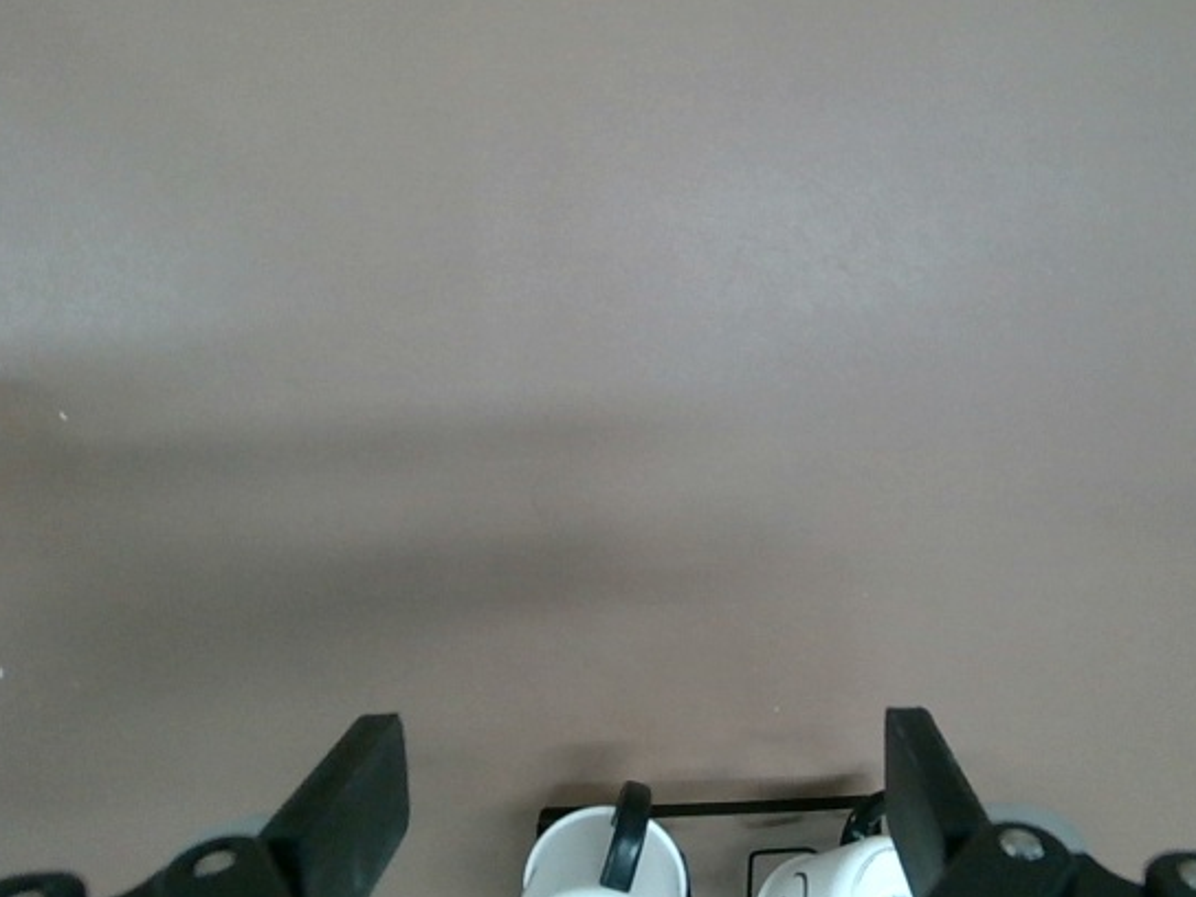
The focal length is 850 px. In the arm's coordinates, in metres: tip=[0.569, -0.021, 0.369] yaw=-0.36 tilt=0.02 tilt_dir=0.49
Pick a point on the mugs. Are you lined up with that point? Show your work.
Mugs: pixel (612, 889)
Going straight down, the gripper lands at: (670, 455)
Offset right in the picture ≈ -0.031 m
Offset up in the picture ≈ -0.198 m
Picture right, in the arm's axes = (cos(yaw), sin(yaw)) = (cos(-0.36), sin(-0.36)) = (0.936, -0.352)
Picture up, in the arm's axes = (-sin(yaw), cos(yaw)) = (0.352, 0.936)
Move = offset right × picture right + offset up × picture up = -0.031 × (0.936, -0.352) + (-0.198) × (0.352, 0.936) = (-0.099, -0.174) m
New position = tip + move = (0.569, -0.021) + (-0.099, -0.174) = (0.470, -0.195) m
Distance to move = √((-0.099)² + (-0.174)²) = 0.200 m
Lined up (within 0.02 m)? 0.200 ≥ 0.02, so no
